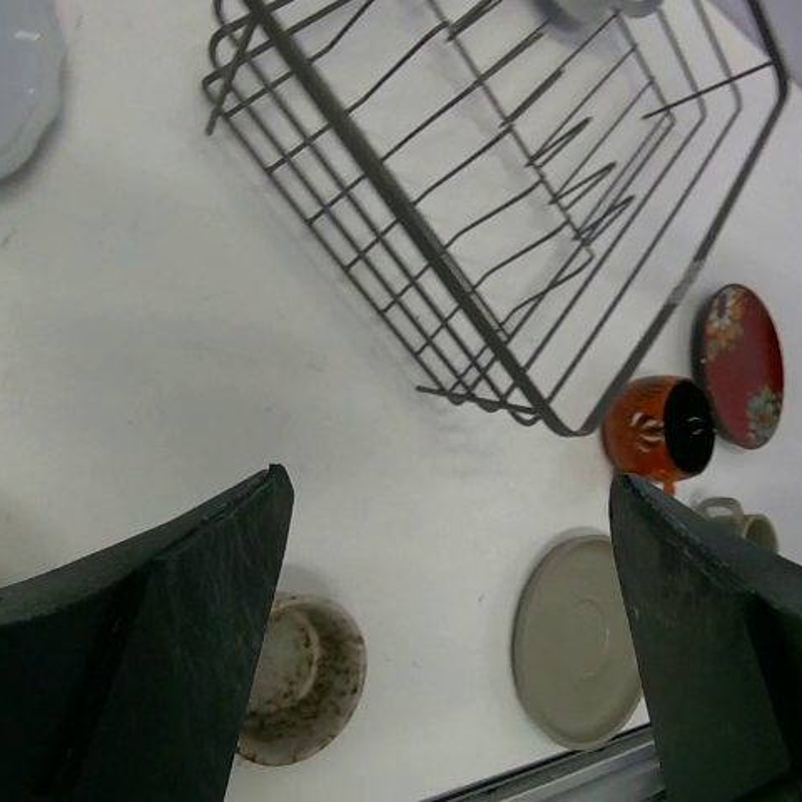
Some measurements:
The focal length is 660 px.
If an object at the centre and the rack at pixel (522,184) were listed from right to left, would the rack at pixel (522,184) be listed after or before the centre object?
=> before
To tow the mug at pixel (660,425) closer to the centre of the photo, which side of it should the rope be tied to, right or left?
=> left
